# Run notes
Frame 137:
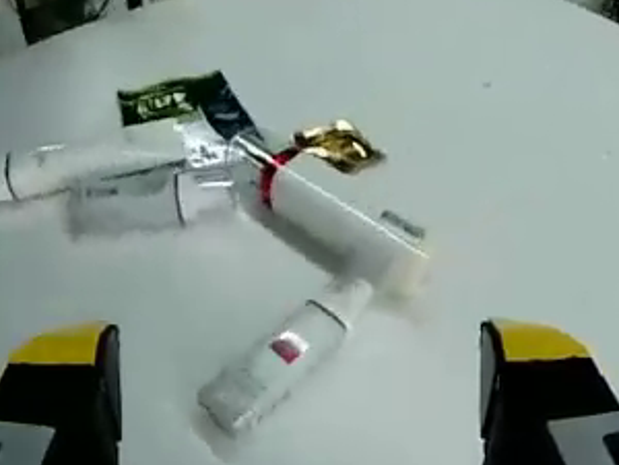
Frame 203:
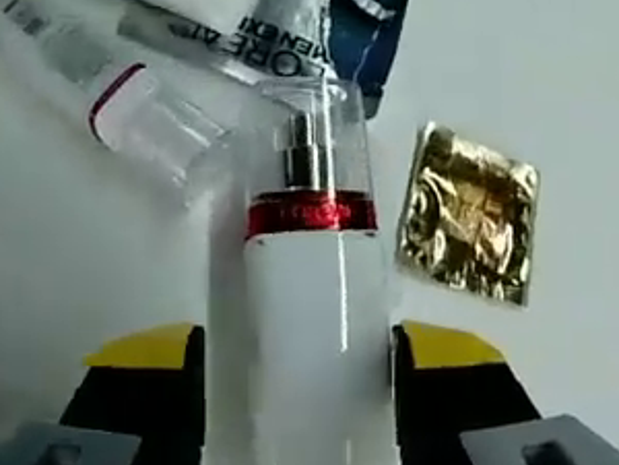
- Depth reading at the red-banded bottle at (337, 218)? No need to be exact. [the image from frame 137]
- approximately 28 centimeters
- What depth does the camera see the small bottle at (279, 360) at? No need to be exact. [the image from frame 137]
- approximately 22 centimeters
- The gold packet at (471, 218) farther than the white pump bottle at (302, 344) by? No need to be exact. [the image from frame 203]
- approximately 6 centimeters
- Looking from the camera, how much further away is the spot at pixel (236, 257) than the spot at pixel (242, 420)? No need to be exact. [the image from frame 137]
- approximately 9 centimeters
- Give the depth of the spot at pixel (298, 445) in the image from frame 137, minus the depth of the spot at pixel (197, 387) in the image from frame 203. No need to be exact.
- 13 centimeters
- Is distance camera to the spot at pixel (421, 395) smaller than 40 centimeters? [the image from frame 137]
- yes
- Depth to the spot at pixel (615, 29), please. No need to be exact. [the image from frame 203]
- approximately 23 centimeters
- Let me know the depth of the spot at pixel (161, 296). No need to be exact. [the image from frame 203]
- approximately 15 centimeters
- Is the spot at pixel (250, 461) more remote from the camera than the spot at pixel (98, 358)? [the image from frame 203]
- yes
